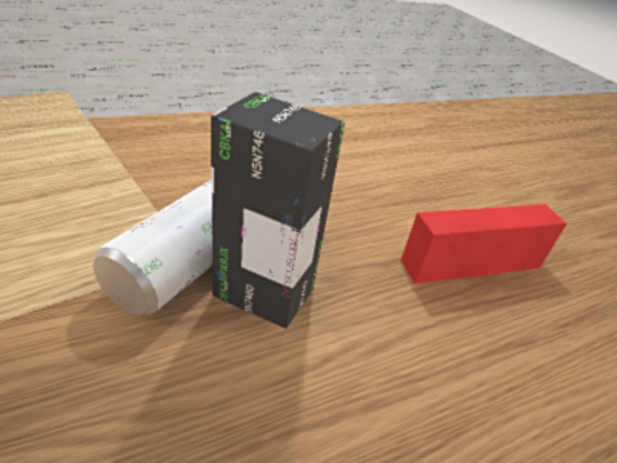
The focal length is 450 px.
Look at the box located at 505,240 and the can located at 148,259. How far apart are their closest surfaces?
around 5 in
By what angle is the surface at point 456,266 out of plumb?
around 0 deg
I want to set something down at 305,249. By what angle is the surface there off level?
around 90 deg
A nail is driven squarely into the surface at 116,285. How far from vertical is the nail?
around 90 deg
